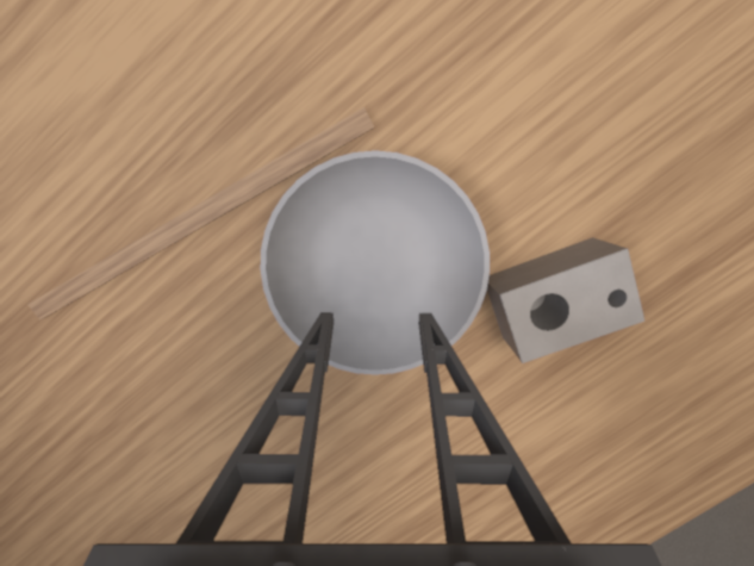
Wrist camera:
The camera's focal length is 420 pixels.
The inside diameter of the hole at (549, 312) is 0.02 m.
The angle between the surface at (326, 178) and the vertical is 32 degrees.
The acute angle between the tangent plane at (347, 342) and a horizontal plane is 50 degrees.
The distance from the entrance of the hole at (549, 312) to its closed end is 0.04 m.
